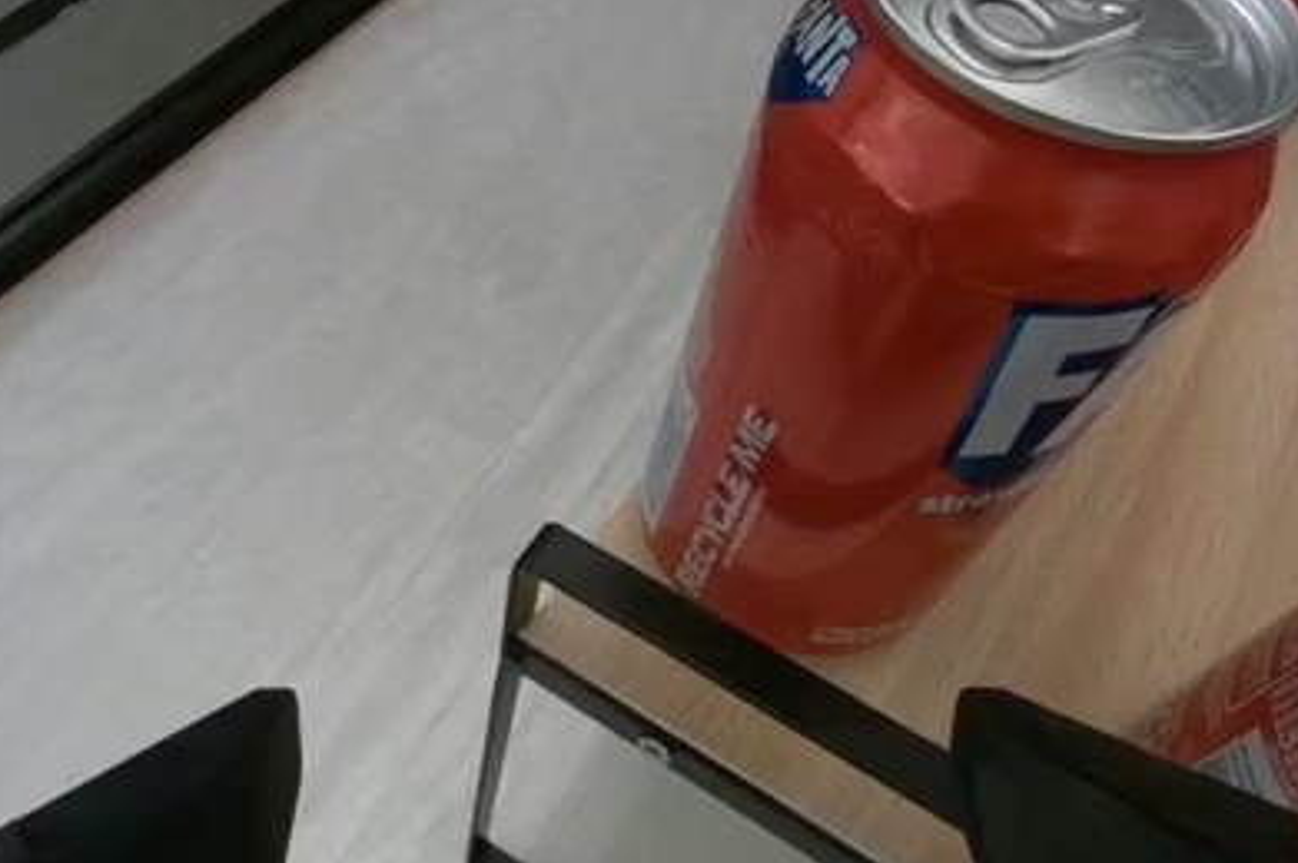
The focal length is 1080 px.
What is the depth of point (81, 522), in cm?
39.1
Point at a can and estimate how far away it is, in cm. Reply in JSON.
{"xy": [1034, 91], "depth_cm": 11.8}
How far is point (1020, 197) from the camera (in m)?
0.119
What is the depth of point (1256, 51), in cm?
12.6
